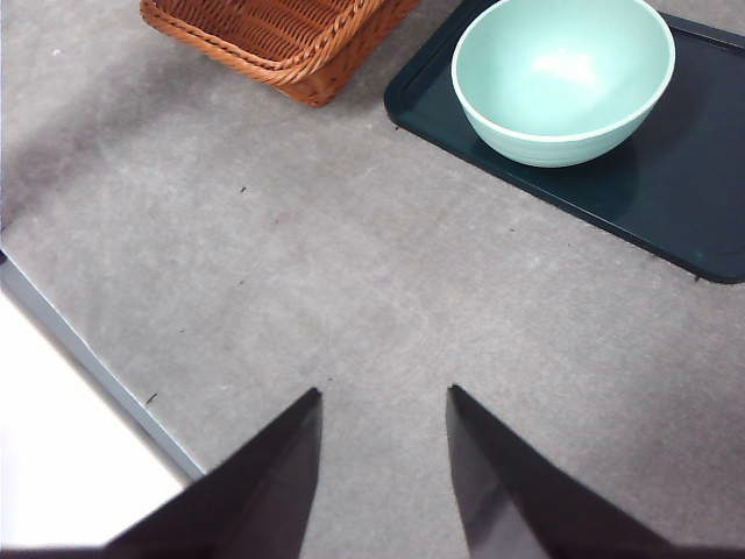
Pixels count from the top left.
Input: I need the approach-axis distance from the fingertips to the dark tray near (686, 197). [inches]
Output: 7.8 inches
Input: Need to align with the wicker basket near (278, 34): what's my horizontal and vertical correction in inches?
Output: left: 3.4 inches, then up: 4.0 inches
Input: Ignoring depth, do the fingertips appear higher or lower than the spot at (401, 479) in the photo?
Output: higher
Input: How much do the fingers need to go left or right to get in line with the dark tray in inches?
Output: right: 6.9 inches
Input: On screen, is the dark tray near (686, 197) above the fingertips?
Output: yes
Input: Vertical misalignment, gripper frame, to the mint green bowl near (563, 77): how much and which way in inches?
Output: up: 2.7 inches
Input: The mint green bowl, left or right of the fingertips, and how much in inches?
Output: right: 4.8 inches
